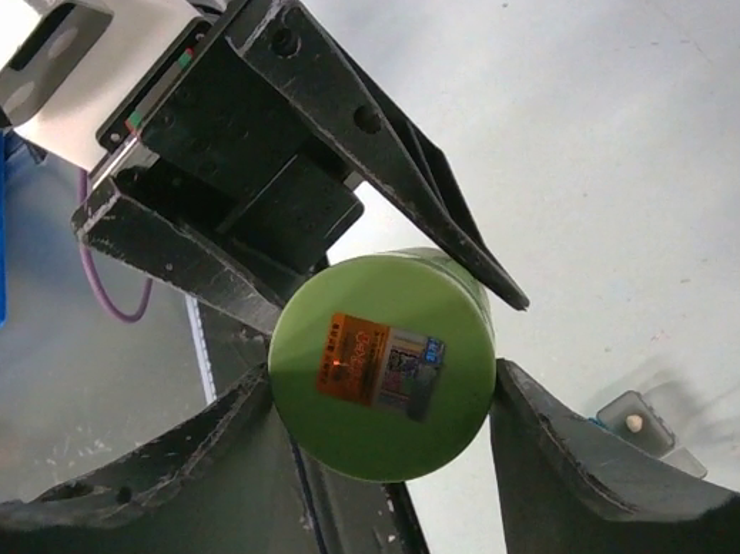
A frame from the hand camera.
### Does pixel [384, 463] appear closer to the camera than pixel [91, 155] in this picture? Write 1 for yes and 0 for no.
1

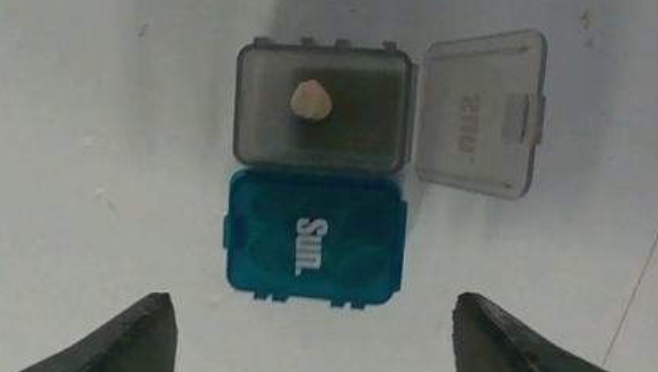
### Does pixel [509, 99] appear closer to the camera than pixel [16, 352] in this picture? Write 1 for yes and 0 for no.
1

